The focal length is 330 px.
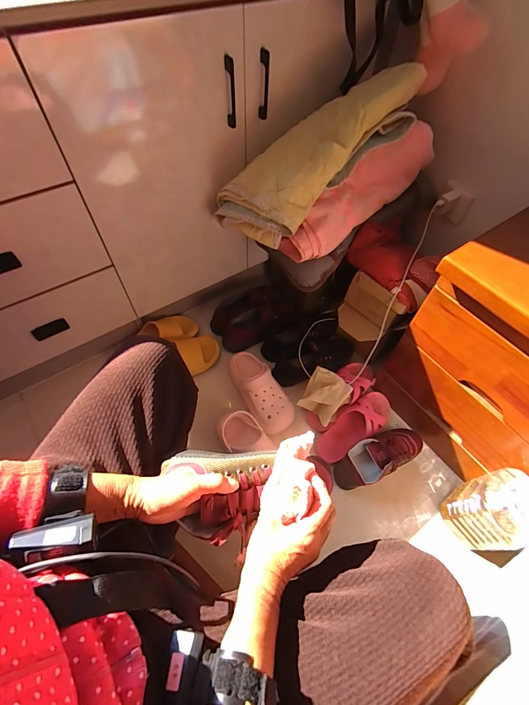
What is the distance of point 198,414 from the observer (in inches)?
36.91

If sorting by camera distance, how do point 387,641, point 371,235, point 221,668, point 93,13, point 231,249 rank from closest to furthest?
point 221,668 → point 387,641 → point 93,13 → point 371,235 → point 231,249

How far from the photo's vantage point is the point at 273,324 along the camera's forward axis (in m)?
1.027

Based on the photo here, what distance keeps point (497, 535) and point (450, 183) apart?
863 millimetres

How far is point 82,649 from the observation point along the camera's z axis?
249 millimetres

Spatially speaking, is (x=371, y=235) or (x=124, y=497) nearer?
(x=124, y=497)

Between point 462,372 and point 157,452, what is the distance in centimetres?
60.1

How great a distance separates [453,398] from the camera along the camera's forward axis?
737mm

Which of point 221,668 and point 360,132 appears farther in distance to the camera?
point 360,132

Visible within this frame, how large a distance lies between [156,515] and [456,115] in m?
1.056

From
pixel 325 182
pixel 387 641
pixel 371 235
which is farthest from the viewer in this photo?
pixel 371 235

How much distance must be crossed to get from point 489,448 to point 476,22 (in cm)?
88.9

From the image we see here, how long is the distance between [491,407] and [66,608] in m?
0.744

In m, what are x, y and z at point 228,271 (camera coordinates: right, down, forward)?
(-0.113, -0.257, 1.050)

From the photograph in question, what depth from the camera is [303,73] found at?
71.5 cm

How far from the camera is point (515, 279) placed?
0.534m

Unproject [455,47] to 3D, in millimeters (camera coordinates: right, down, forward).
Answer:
(404, -647, 708)

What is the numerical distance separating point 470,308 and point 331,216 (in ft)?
1.131

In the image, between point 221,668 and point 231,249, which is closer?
point 221,668

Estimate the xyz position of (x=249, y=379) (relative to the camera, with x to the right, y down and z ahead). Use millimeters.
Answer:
(-38, 71, 865)

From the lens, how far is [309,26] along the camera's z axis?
0.646 meters

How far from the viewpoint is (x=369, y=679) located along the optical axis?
302 mm

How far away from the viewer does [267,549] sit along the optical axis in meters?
0.354
